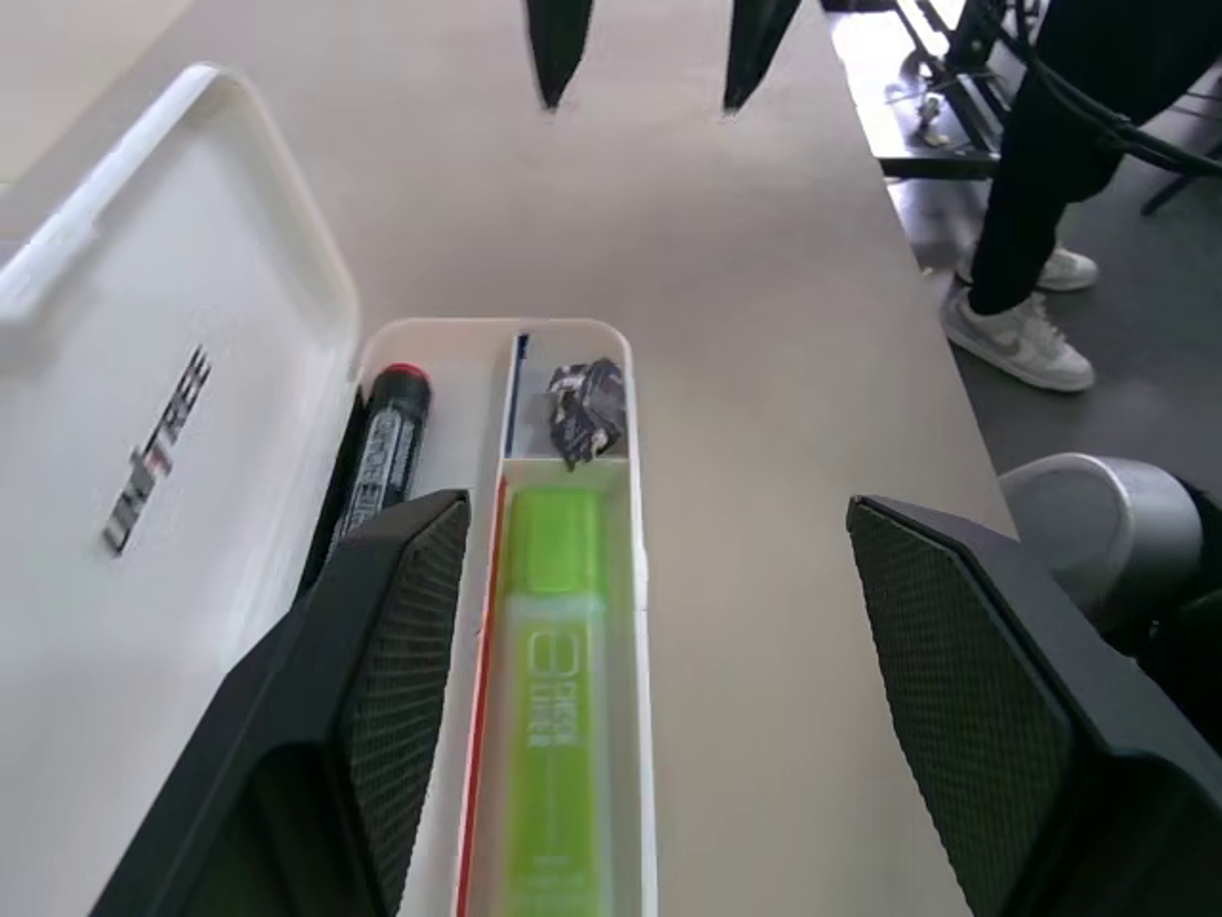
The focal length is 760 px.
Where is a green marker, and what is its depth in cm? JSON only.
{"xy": [558, 845], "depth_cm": 14.2}
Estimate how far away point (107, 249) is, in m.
0.140
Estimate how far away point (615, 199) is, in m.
0.352
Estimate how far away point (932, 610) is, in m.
0.079
